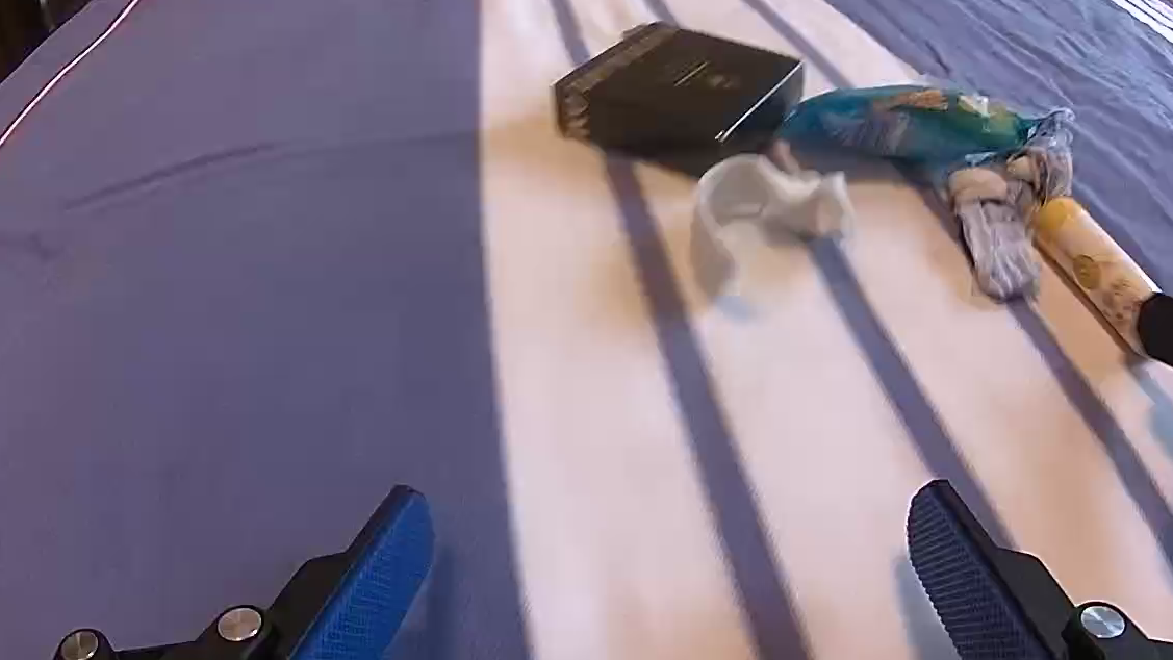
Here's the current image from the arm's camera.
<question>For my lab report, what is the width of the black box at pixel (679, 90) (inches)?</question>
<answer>About 3 in</answer>
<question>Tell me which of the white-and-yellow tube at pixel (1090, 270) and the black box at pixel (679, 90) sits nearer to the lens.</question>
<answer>The white-and-yellow tube</answer>
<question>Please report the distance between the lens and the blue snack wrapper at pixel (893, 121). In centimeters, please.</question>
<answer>About 21 cm</answer>
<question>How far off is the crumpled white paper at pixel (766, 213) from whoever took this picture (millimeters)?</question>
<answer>About 197 mm</answer>
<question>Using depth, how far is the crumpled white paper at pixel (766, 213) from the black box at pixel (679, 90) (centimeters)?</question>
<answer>About 6 cm</answer>
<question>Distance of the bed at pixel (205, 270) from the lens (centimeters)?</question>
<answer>About 18 cm</answer>
